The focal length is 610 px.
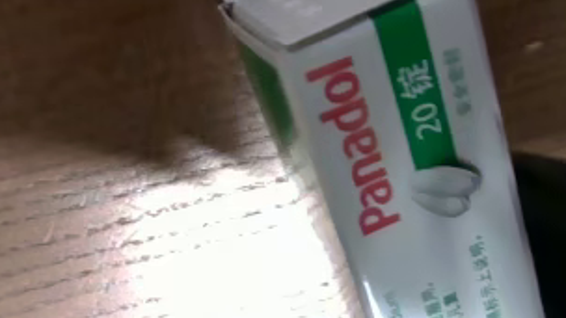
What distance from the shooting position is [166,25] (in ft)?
0.358

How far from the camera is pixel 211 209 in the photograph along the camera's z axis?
124 millimetres

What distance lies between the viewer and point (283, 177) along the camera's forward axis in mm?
125

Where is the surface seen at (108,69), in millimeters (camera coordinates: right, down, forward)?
(-32, -16, 110)

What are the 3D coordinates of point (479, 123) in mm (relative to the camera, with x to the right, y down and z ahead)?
(23, -4, 71)

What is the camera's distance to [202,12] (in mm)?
109

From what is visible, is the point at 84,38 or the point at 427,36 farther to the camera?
the point at 84,38

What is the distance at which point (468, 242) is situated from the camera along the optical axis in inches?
3.06

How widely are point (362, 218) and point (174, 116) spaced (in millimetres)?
55

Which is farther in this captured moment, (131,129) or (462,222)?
(131,129)

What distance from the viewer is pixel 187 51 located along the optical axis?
11.1 centimetres

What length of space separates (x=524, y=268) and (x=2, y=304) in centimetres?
10.0

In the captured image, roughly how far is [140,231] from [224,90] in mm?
34

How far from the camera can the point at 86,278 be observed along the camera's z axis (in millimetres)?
125

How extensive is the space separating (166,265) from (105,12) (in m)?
0.053

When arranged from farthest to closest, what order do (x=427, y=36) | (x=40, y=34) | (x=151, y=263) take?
(x=151, y=263)
(x=40, y=34)
(x=427, y=36)

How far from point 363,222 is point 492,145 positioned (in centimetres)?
1.8

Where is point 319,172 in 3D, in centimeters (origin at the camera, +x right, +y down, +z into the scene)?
(0.4, 0.1, 7.0)

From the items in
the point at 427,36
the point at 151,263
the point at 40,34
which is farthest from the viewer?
the point at 151,263

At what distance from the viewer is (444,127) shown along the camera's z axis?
70 millimetres

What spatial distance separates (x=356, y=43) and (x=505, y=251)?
0.117ft

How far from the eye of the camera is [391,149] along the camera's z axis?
0.070 m
